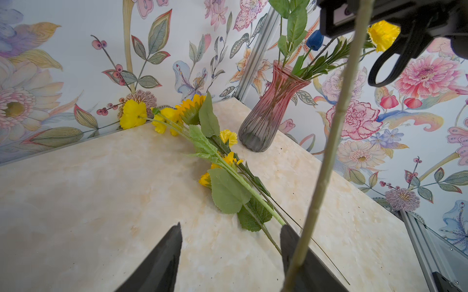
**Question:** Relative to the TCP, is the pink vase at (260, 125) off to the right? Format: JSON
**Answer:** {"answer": true}

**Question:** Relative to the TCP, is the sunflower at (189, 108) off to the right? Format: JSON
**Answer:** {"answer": false}

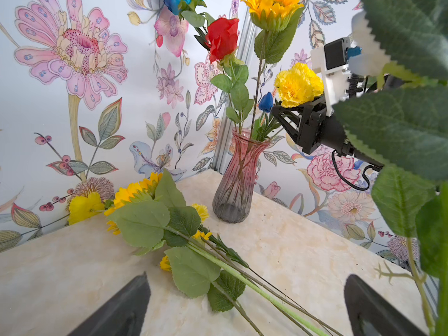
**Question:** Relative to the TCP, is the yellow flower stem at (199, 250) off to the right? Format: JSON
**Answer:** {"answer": false}

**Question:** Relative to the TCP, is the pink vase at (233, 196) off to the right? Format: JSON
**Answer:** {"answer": false}

